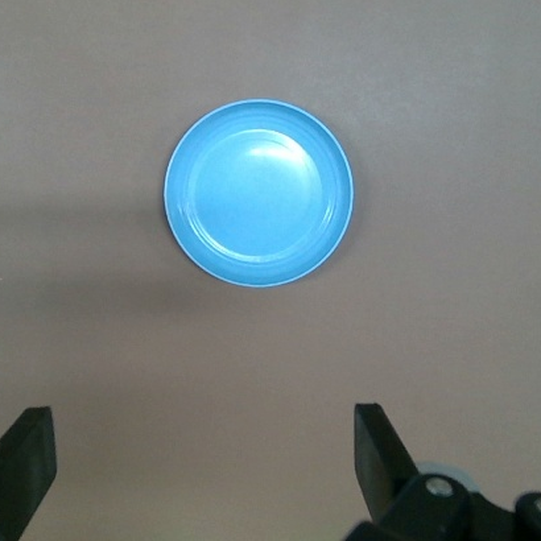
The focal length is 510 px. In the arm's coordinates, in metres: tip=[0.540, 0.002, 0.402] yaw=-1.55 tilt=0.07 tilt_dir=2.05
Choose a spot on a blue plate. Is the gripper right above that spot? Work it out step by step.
Blue plate: at (259, 193)
Where the gripper would land: (249, 227)
Offset right in the picture ≈ 0.012 m
Offset up in the picture ≈ 0.037 m
Picture right, in the arm's axes = (cos(yaw), sin(yaw)) = (cos(-1.55), sin(-1.55)) = (0.021, -1.000)
Picture up, in the arm's axes = (-sin(yaw), cos(yaw)) = (1.000, 0.021)
Move = offset right × picture right + offset up × picture up = 0.012 × (0.021, -1.000) + 0.037 × (1.000, 0.021) = (0.037, -0.011) m
Target = tip + move = (0.540, 0.002) + (0.037, -0.011) = (0.577, -0.009) m
Distance to move = √(0.037² + (-0.011)²) = 0.039 m
Lined up (within 0.02 m)? 0.039 ≥ 0.02, so no
